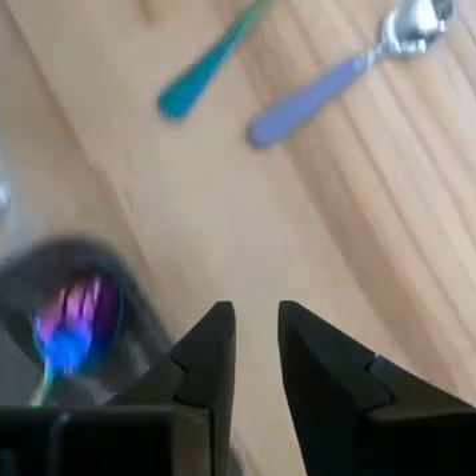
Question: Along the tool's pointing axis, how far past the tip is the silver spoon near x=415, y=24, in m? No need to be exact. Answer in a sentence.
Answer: The gripper's remaining advance to be level with the silver spoon near x=415, y=24 is 0.22 m.

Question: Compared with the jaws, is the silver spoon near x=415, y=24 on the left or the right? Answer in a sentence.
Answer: To line up with the silver spoon near x=415, y=24, the gripper must shift right.

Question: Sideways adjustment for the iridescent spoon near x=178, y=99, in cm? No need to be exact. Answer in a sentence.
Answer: With respect to the gripper tips, the lateral displacement of the iridescent spoon near x=178, y=99 is 4 cm to the left.

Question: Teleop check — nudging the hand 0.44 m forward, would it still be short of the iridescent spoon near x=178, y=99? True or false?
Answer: False

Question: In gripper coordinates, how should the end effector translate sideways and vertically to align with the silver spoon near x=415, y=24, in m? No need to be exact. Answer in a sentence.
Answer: Aligning the claw with the silver spoon near x=415, y=24 in the gripper's own frame takes 0.12 m to the right and 0.09 m up.

